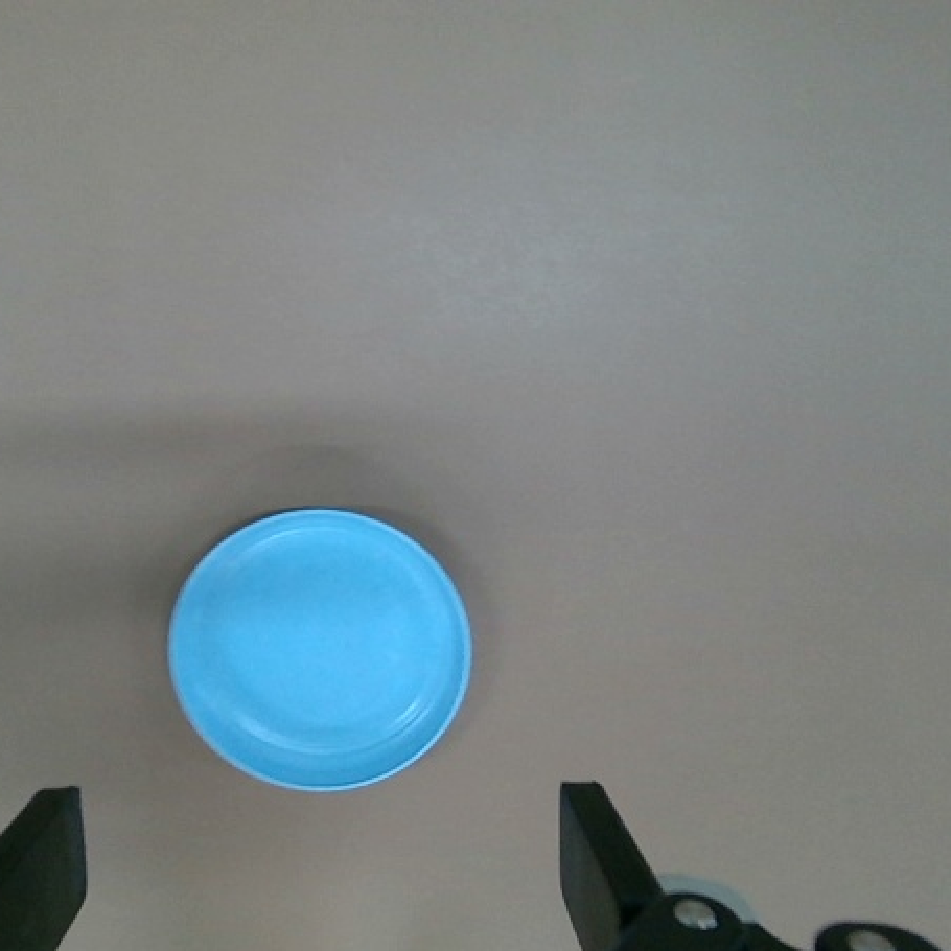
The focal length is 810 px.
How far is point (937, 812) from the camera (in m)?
0.580
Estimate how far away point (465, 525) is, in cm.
53.9
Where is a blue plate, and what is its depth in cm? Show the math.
Location: (320, 642)
Edges: (170, 650), (469, 650)
Apparent span = 469 − 170 = 299 px
True span ≈ 19.7 cm
Depth = focal length × true span ÷ apparent span = 810 × 19.7 ÷ 299 = 53.4 cm
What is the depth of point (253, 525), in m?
0.515
